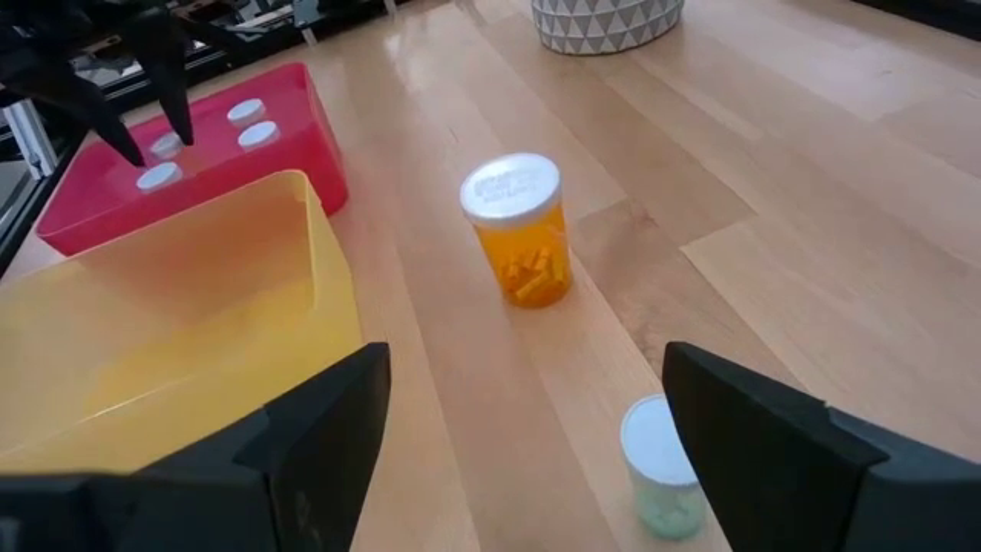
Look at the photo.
Question: Sweeping right in the camera image, does the gripper travel toward or away from the white bottle cap at pixel [164, 174]?
Answer: Away from

Question: Which half of the photo should I crop off to keep the part of the yellow bin at pixel [161, 331], right or left?
Answer: Right

Question: Seen from the wrist camera, should the robot steer its gripper right or left to approach the white bottle cap at pixel [164, 174]?
Answer: Left

